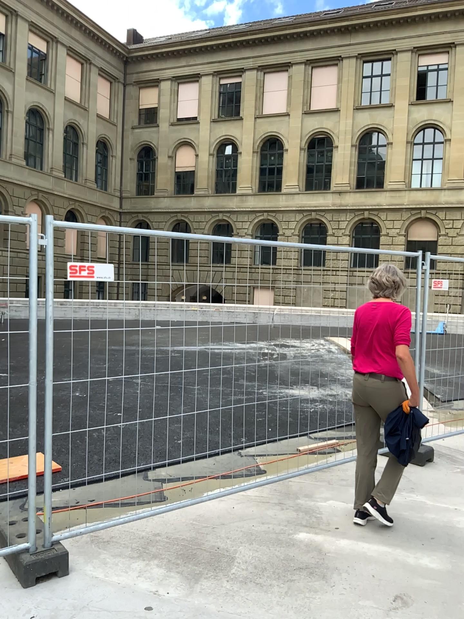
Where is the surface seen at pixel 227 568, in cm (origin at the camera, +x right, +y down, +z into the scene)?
(-3, 149, 295)

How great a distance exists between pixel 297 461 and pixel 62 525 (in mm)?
2139

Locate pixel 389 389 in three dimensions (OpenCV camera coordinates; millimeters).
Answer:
(1025, 536, 3391)

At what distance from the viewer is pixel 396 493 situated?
4.06 m

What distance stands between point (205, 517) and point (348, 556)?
1004 mm

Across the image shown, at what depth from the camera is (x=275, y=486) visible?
4148mm

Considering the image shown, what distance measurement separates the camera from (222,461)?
4617 mm

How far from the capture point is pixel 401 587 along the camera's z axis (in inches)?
110

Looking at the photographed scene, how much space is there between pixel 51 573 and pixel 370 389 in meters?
2.18

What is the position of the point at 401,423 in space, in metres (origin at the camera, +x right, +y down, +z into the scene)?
(1.13, 0.77, 3.46)

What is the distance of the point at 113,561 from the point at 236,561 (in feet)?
2.35

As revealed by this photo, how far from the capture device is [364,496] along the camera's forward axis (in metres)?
3.51

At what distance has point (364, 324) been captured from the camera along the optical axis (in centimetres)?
345

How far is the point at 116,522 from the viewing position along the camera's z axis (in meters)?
3.46

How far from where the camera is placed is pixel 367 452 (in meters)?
3.47

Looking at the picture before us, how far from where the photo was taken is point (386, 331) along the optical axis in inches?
134
